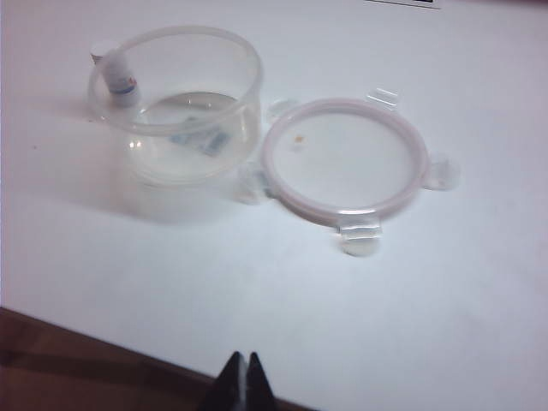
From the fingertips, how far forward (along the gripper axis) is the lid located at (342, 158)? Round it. about 28 centimetres
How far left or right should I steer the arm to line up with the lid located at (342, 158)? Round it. right by 7 centimetres
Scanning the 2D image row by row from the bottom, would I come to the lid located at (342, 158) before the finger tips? no
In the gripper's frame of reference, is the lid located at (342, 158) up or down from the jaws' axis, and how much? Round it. down by 8 centimetres
